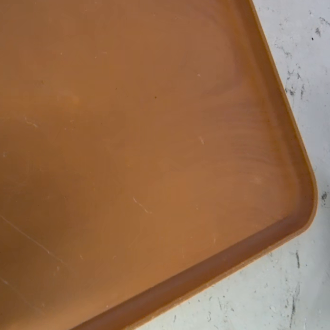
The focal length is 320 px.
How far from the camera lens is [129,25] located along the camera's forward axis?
0.224m

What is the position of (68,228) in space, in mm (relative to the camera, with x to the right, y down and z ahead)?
(-52, 32, 163)

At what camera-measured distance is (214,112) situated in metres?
0.254

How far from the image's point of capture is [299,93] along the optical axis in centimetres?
33.1

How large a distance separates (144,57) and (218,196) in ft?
0.331

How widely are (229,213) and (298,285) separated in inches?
3.22

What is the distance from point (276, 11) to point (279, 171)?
5.73 inches

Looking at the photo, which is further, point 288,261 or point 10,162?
point 288,261

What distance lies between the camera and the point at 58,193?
16.4cm

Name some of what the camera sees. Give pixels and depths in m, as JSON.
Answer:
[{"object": "tray", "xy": [306, 209], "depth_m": 0.280}]

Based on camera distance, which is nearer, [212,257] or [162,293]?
[162,293]

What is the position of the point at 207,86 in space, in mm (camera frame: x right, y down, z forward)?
(26, -52, 256)

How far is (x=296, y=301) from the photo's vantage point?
0.869 feet

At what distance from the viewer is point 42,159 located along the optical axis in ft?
0.534

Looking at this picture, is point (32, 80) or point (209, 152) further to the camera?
point (209, 152)

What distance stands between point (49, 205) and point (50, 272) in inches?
1.29

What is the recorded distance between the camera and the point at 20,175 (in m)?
0.153

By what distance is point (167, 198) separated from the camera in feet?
0.686
